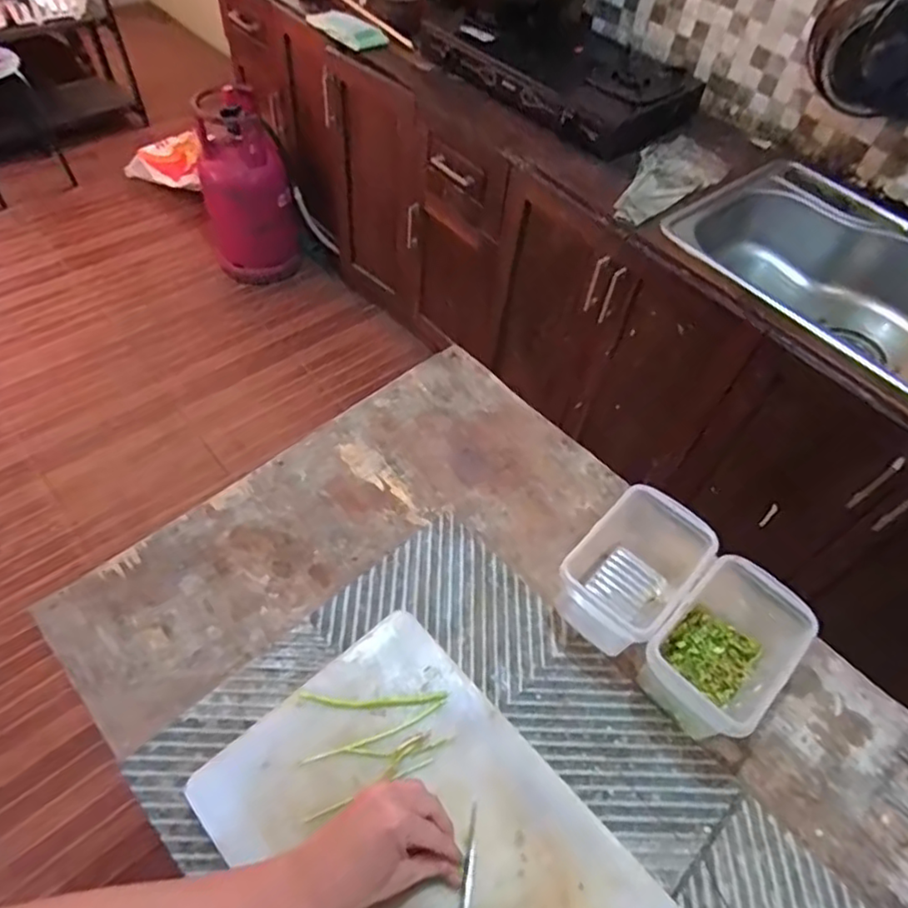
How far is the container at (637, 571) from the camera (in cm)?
66.1
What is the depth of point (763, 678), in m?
0.562
